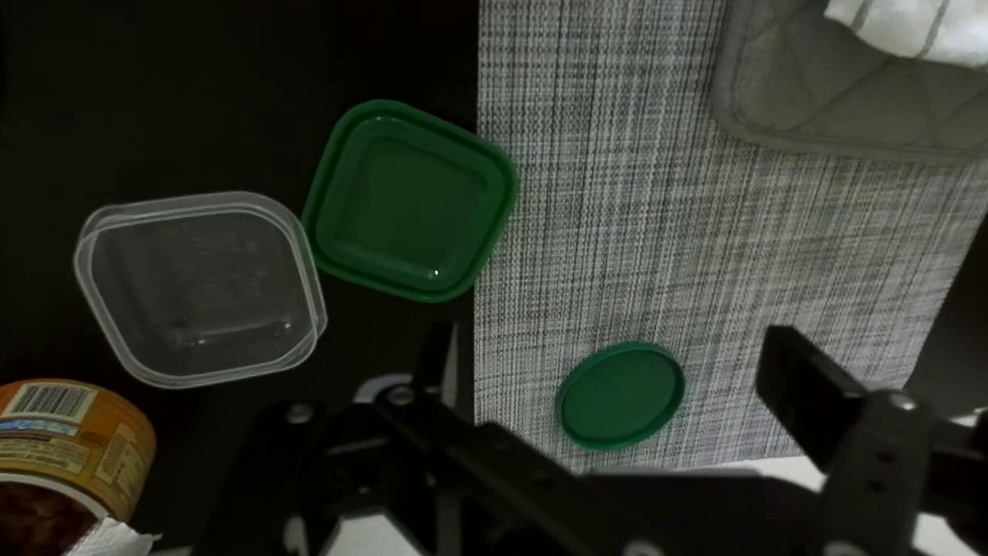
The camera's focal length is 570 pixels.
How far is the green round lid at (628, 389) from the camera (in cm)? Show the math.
Physical span ≈ 8.5 cm
Endpoints: (566, 432), (673, 360)
Span in the image = √((673 − 566)² + (432 − 360)²) = 129 px
Distance from the camera = focal length × physical span / span in the image = 570 × 8.5 / 129 = 37.6 cm
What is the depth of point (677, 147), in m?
0.290
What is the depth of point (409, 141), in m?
0.253
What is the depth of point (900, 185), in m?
0.333
